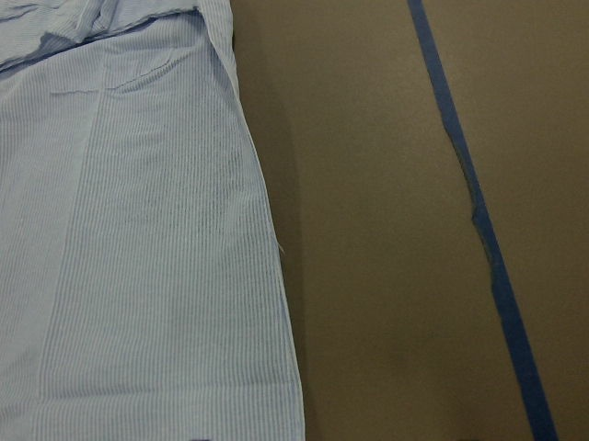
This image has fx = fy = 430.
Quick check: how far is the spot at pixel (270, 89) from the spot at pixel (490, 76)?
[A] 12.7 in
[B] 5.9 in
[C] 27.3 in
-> B
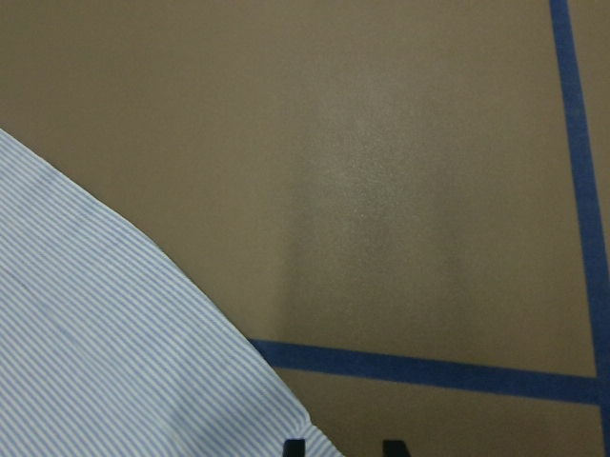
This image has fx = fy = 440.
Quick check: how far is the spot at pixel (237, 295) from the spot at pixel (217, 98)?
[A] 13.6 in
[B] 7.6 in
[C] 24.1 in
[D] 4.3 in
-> D
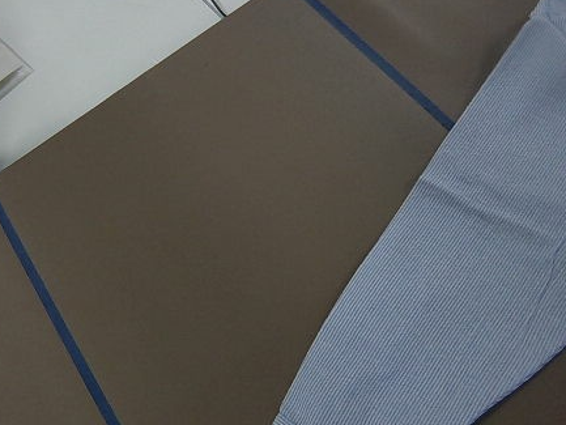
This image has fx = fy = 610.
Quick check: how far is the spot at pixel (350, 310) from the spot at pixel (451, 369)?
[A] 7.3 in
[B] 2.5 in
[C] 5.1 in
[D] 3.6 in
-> D
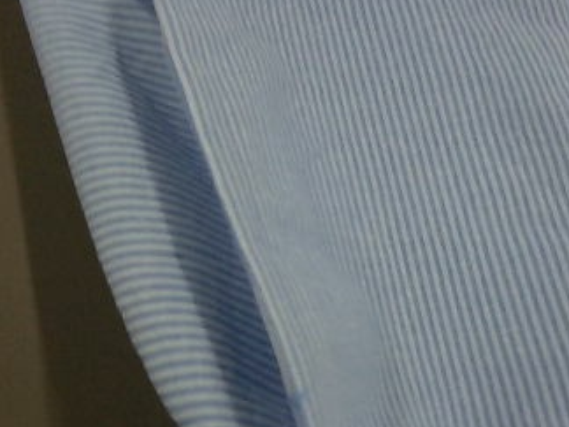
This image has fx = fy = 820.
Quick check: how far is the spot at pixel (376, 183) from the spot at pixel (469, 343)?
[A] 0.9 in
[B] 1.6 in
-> B
